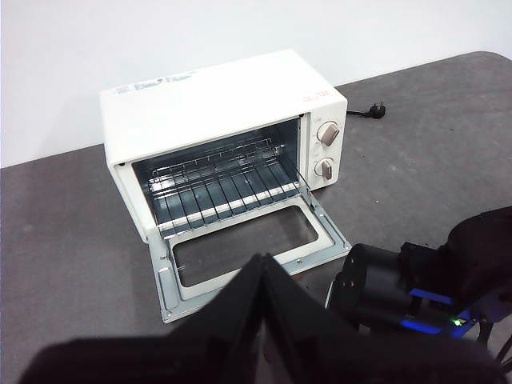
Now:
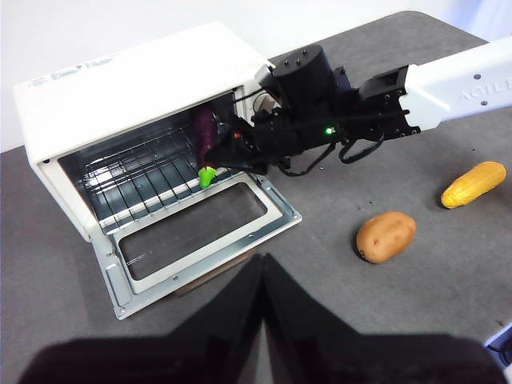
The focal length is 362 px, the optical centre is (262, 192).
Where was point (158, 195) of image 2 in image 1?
[215, 207]
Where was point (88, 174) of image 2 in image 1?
[154, 179]
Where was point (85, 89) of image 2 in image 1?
[164, 101]
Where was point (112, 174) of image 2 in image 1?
[175, 182]
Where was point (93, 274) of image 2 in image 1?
[145, 274]
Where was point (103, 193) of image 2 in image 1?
[165, 198]
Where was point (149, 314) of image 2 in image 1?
hidden
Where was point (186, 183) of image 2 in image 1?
[242, 199]
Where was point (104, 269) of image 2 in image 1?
[157, 271]
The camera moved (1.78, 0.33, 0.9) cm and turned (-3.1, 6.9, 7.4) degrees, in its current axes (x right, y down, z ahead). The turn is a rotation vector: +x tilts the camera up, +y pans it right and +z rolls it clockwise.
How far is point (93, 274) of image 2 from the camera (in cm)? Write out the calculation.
Same point in image 1: (145, 274)
Lens distortion: small
Without the rotation = (145, 274) rotated by (3.1, -6.9, -7.4) degrees = (107, 275)
Disparity in x = 107 - 93 = 14 px
Pixels from centre = 107 - 262 = -155 px
Depth = (focal length × move right - pixels from centre × move ahead) / disparity = (362 × 1.78 - (-155) × 0.9) / 14 = (644.36 - (-139.5)) / 14 = 783.86 / 14 = 56.0 cm
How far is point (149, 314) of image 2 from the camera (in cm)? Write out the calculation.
Same point in image 1: hidden, so can't triangulate
Depth ≈ 51.7 cm
